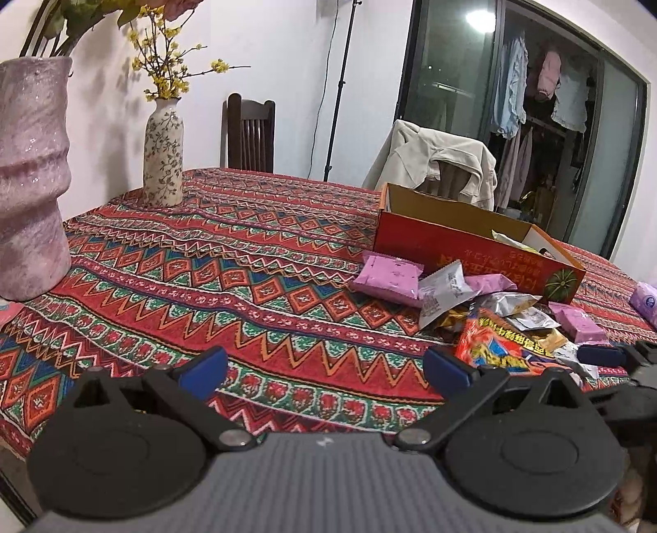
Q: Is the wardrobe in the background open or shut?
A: The wardrobe is open.
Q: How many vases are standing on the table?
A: There are two vases on the table.
Q: What's the as-the-crow-flies distance from the striped tablecloth at pixel <205, 263> to the surface at <305, 212>? [cm] Reply in plain English.
A: The real-world distance between the striped tablecloth at pixel <205, 263> and the surface at <305, 212> is approximately 25.9 cm.
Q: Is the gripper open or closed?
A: The gripper is open.
